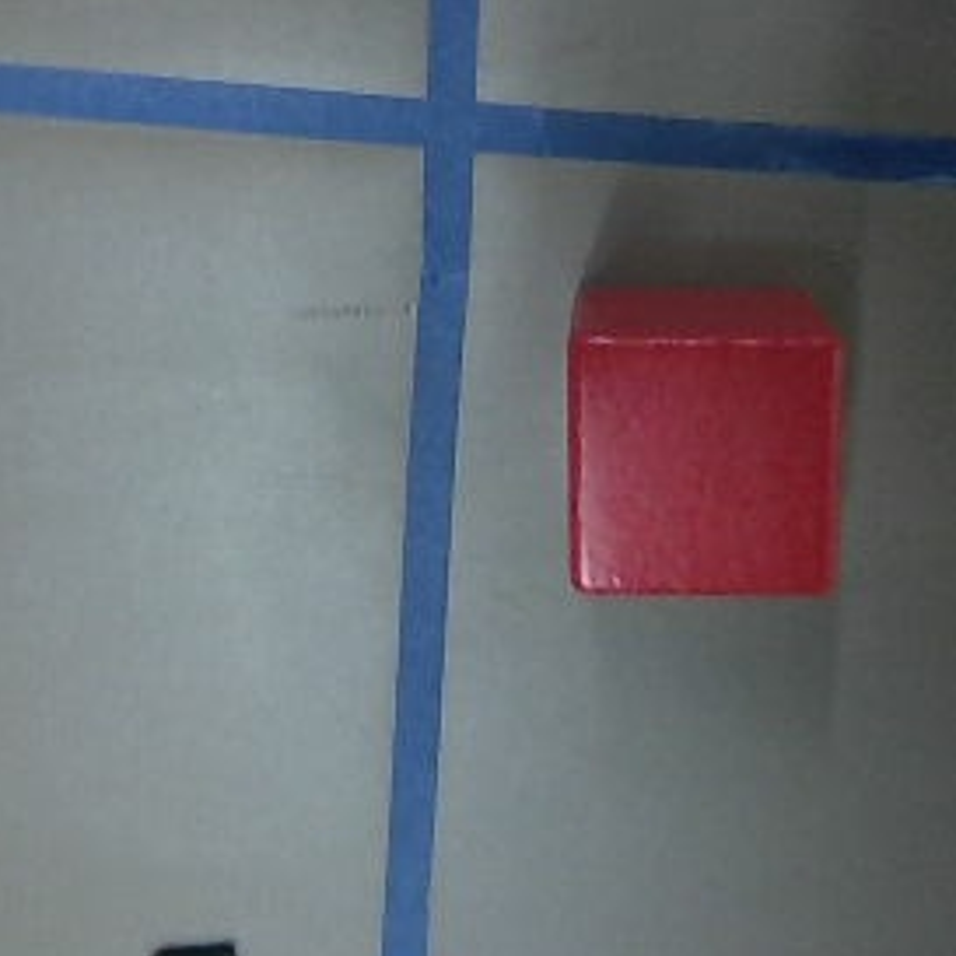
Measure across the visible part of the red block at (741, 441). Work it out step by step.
Real span ≈ 4.3 cm
Endpoints: (569, 441), (838, 441)
Span in the image = 838 − 569 = 269 px
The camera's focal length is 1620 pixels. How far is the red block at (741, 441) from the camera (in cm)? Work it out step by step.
Depth = focal length × real span / span in the image = 1620 × 4.3 / 269 = 25.9 cm
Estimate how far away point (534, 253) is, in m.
0.28
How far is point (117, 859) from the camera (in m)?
0.30
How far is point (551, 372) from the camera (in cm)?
28.4
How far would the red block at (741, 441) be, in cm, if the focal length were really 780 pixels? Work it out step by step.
Depth = focal length × real span / span in the image = 780 × 4.3 / 269 = 12.5 cm
